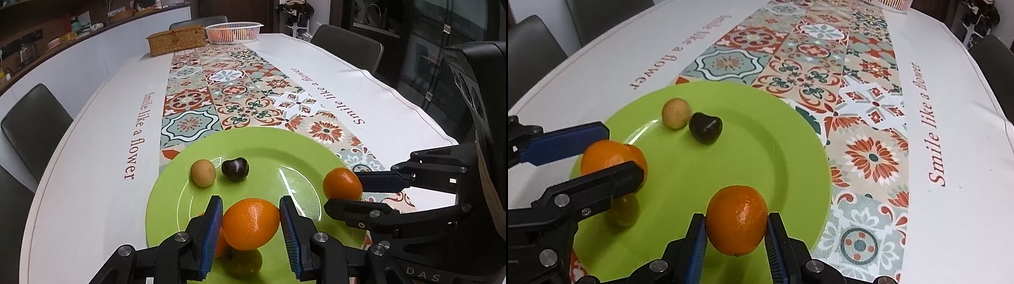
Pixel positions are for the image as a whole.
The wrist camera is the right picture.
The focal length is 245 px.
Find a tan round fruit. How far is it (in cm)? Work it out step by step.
Pixel: (676, 113)
Endpoints: (676, 98), (676, 130)
Span in pixels = 130 − 98 = 32 px
Actual span ≈ 3.0 cm
Distance = focal length × actual span / span in pixels = 245 × 3.0 / 32 = 23.0 cm
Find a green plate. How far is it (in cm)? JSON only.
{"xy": [765, 135], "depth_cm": 21.4}
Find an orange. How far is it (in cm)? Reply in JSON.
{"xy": [606, 156], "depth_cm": 12.7}
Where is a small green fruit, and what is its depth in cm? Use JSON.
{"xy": [623, 212], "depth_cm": 15.7}
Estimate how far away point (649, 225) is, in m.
0.172
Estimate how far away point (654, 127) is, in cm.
23.1
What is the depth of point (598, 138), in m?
0.135
